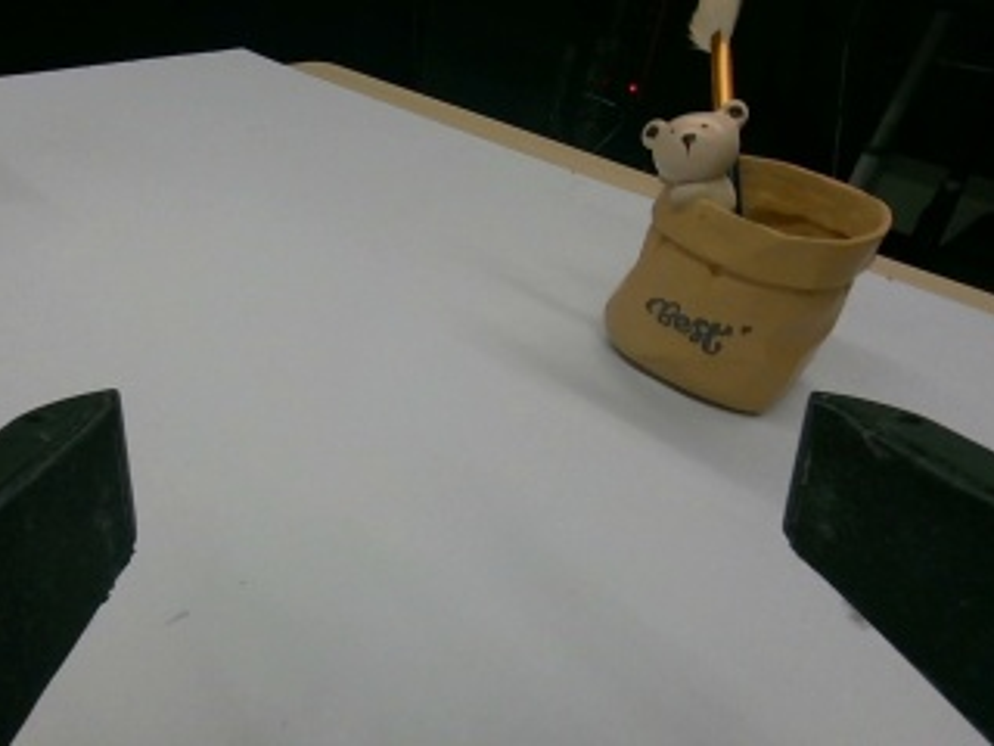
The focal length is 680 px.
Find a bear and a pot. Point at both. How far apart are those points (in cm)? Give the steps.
Bear: pixel (694, 150), depth ≈ 23.0 cm
Pot: pixel (743, 281), depth ≈ 23.4 cm
Gap across the image ≈ 4.8 cm
Depth gap = 23.4 − 23.0 = 0.4 cm
Straight-line distance = √(gap across the image² + depth gap²) = √(4.8² + 0.4²) = 4.8 cm
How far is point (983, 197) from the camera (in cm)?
123.9
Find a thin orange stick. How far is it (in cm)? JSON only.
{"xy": [722, 60], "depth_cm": 27.2}
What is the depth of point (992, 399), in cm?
28.2
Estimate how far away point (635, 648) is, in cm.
18.3
